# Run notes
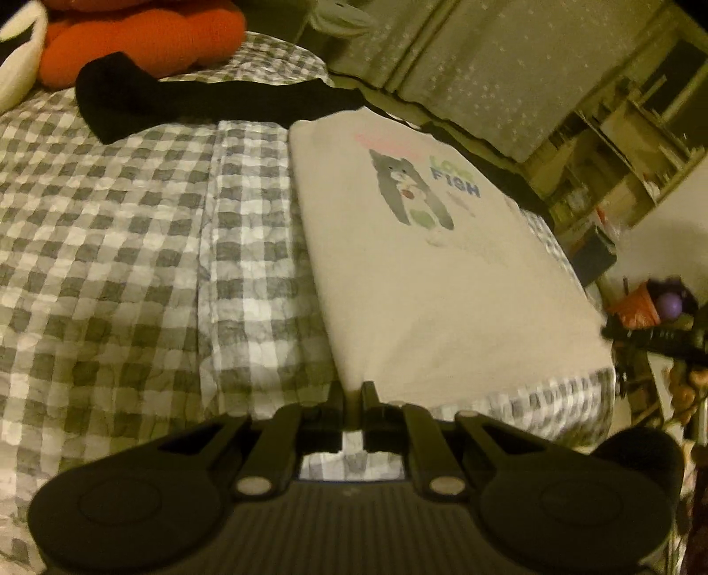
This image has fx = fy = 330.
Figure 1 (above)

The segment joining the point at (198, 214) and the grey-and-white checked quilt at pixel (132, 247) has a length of 60 millimeters.
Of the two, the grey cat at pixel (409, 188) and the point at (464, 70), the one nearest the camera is the grey cat at pixel (409, 188).
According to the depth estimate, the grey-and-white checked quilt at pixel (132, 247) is 202 millimeters from the camera.
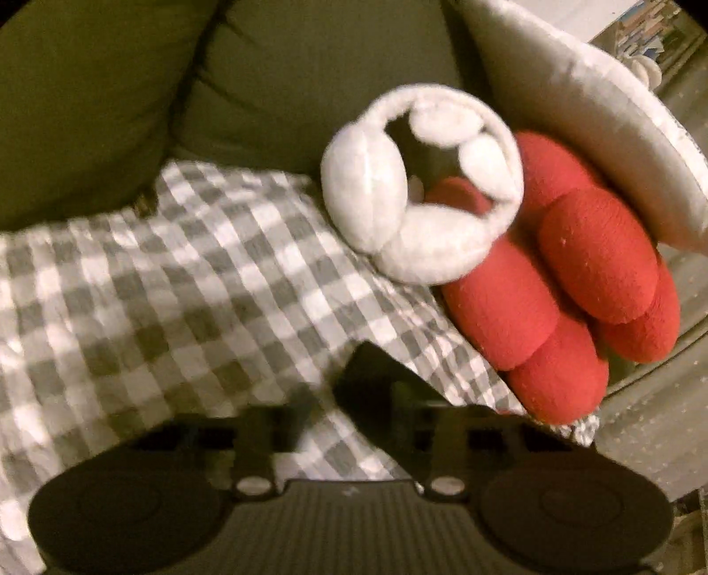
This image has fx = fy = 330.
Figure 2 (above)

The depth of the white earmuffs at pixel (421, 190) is 341 millimeters.
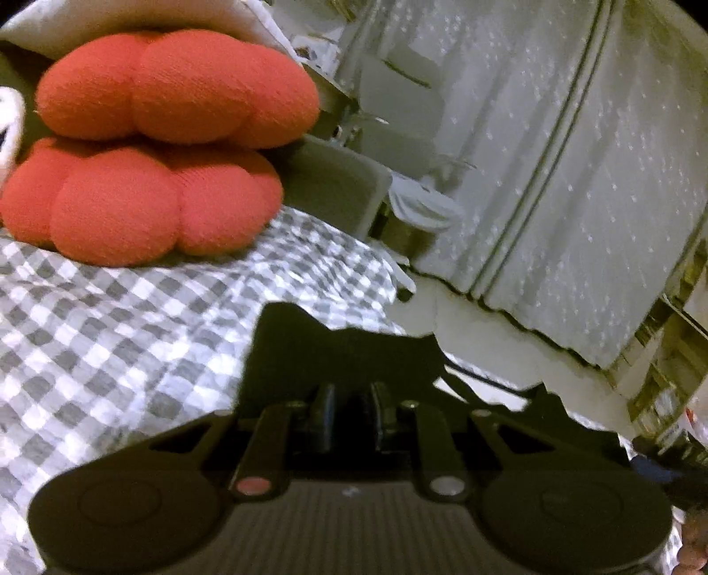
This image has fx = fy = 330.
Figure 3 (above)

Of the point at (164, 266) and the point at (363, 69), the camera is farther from the point at (363, 69).
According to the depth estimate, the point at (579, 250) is 1429 millimeters from the camera.
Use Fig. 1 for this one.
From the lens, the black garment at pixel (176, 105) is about 267 millimeters away.
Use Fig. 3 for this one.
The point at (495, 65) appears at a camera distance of 1183 millimeters.
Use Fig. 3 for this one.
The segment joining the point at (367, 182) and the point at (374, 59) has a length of 1113 millimeters.
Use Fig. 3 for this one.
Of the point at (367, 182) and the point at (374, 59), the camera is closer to the point at (367, 182).
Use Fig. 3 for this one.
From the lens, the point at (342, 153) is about 458 millimeters away.
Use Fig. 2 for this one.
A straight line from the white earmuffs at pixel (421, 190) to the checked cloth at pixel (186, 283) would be 270 millimeters long.
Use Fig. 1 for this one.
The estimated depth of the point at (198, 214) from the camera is 236 millimeters.
